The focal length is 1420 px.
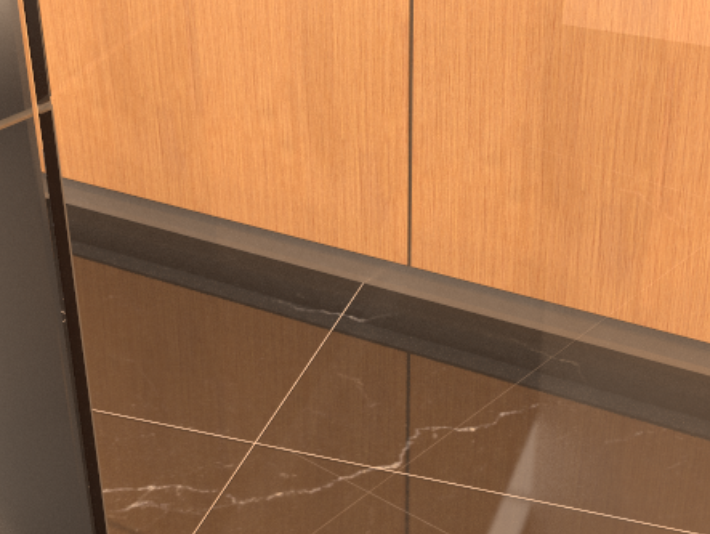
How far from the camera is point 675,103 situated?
1142 mm

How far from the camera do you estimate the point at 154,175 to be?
1.46 metres

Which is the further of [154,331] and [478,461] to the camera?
[154,331]

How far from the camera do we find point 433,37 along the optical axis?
122 cm

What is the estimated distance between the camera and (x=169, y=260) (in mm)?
1503

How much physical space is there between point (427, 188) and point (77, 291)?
0.50 meters

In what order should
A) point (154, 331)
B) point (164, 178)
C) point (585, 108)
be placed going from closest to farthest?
1. point (585, 108)
2. point (164, 178)
3. point (154, 331)

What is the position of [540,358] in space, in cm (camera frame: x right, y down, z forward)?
(17, 8, 131)

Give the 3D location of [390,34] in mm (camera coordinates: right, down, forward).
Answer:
(29, -200, 1244)

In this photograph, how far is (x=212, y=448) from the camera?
1.60 metres

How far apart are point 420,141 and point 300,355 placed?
0.30m

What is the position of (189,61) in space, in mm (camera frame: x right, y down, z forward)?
(-159, -197, 1369)

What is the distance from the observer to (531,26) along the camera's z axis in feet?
3.85

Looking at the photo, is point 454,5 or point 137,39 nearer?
point 454,5

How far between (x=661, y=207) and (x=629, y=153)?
0.17ft

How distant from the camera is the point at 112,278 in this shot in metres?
1.56

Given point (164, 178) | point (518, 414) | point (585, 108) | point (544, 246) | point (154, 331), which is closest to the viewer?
point (585, 108)

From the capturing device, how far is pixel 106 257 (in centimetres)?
155

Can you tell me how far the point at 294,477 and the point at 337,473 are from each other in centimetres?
6

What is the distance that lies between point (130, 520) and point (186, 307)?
362 mm

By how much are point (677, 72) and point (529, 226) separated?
197 mm

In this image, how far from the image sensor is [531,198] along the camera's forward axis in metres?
1.24

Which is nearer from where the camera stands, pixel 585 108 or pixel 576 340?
pixel 585 108
